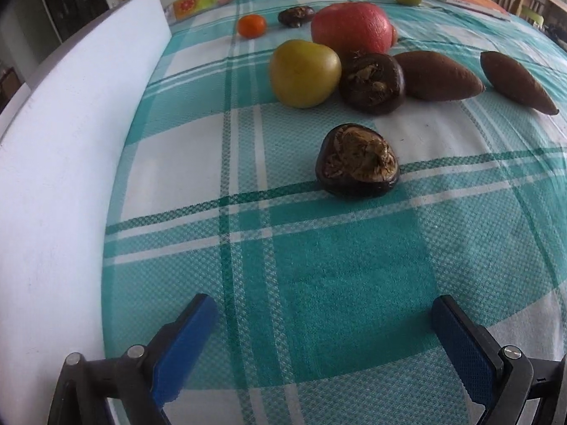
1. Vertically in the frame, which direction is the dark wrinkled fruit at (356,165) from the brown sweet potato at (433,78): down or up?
down
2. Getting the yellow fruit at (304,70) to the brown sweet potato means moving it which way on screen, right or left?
right
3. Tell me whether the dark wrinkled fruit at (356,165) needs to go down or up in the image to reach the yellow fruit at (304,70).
up
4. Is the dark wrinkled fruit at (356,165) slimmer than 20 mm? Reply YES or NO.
NO
